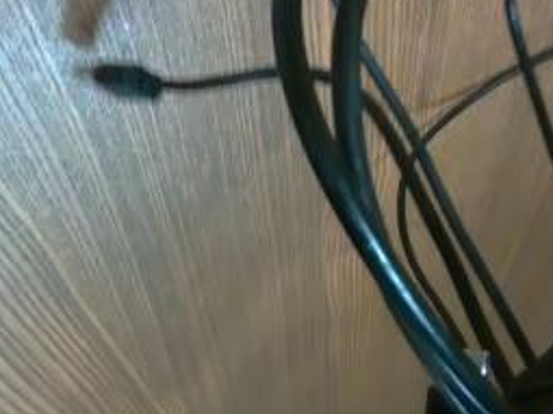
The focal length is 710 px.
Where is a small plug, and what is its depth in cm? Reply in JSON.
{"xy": [126, 79], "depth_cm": 23.3}
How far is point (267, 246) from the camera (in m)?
0.349
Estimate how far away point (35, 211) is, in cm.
26.6
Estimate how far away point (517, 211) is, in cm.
42.8
